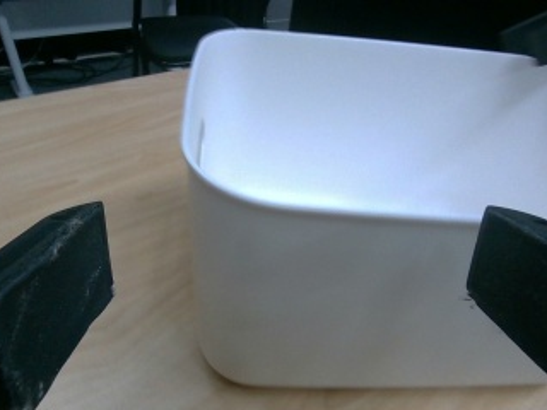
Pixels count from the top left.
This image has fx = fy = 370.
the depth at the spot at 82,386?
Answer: 20.2cm
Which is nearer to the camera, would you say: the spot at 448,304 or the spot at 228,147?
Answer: the spot at 448,304
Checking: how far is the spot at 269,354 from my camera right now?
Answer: 18.4cm
